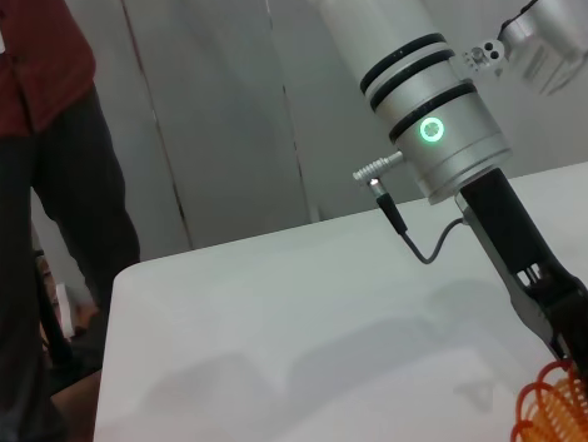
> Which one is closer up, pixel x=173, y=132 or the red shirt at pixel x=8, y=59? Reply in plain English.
The red shirt at pixel x=8, y=59 is in front.
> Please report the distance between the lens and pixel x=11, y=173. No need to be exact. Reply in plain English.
Roughly 1.3 m.
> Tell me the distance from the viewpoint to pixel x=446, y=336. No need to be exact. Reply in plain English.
I'd say 0.6 m.
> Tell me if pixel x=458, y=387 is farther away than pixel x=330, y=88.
No
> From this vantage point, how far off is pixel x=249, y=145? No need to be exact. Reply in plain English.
Close to 2.2 m.
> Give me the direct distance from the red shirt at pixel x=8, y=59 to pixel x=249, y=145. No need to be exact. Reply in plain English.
Around 1.0 m, point to point.
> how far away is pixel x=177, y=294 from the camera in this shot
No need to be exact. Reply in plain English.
Its depth is about 0.7 m.
